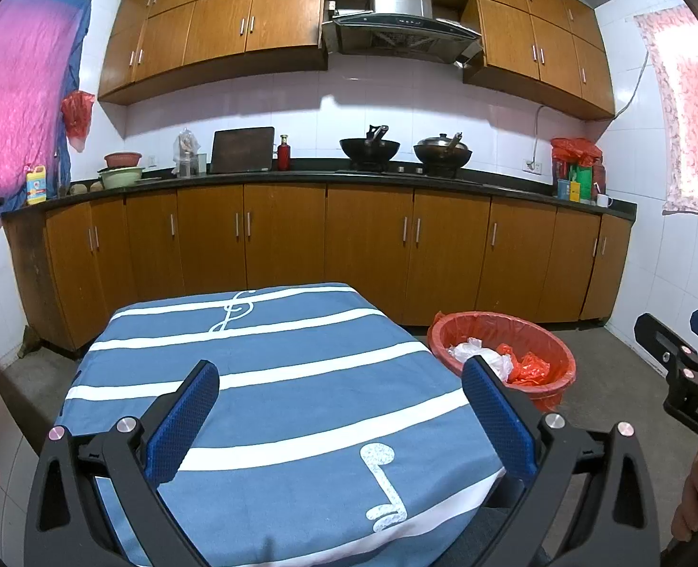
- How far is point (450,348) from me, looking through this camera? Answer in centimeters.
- 54.2 cm
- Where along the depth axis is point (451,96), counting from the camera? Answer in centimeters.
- 153.7 cm
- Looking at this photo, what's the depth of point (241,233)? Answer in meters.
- 1.297 m
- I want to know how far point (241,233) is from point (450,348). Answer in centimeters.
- 109.3 cm
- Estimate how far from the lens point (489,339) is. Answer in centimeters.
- 59.1 cm
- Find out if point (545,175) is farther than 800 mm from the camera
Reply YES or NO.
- YES
